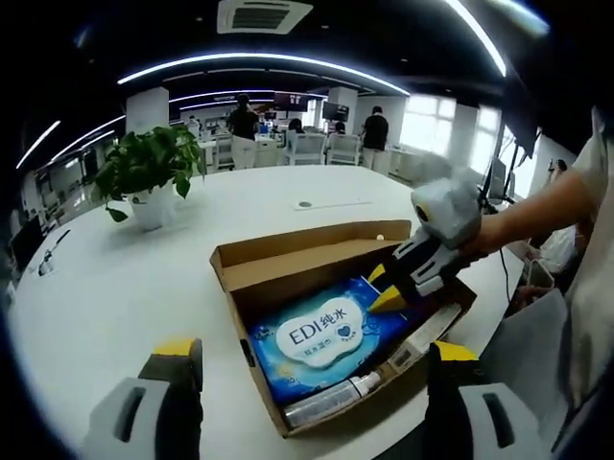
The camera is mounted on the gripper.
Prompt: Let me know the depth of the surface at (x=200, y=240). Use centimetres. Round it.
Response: about 42 centimeters

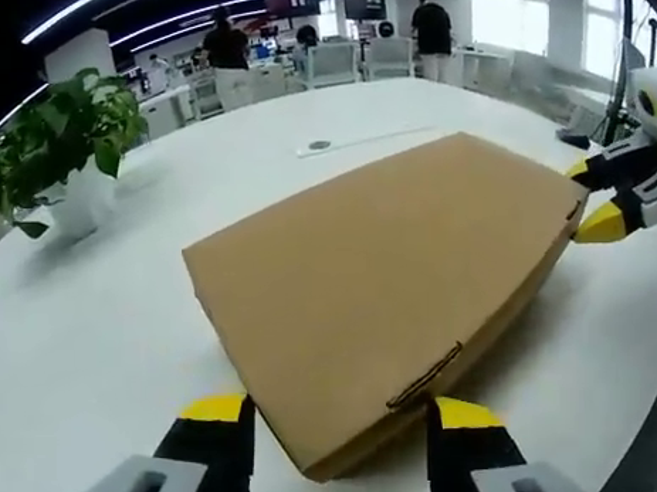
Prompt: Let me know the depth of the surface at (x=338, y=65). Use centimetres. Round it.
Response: about 226 centimeters

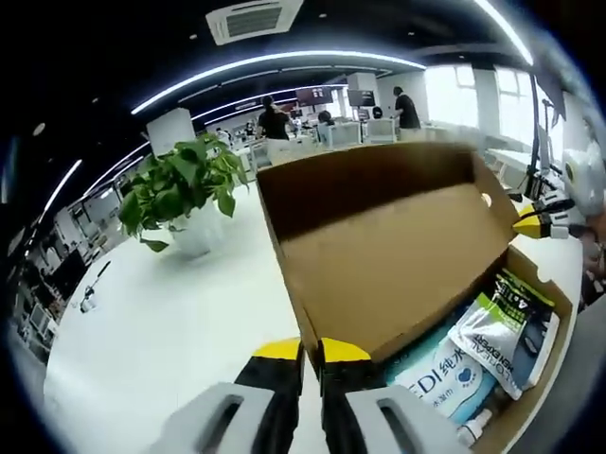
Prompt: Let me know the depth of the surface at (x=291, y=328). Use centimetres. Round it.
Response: about 26 centimeters

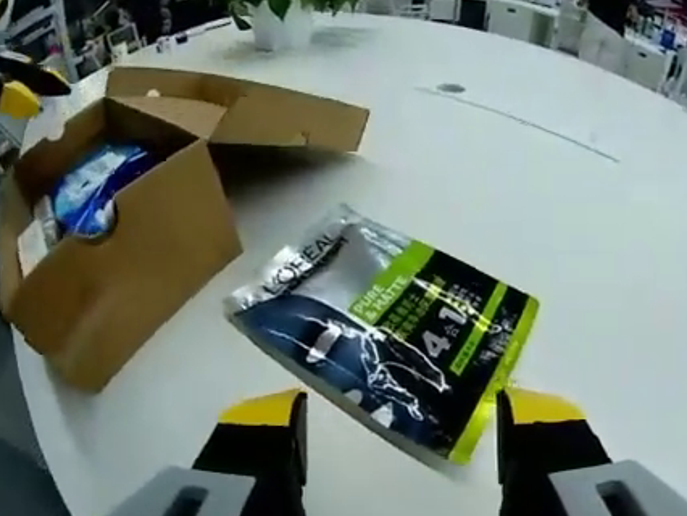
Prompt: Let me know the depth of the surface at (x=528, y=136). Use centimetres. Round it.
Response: about 33 centimeters

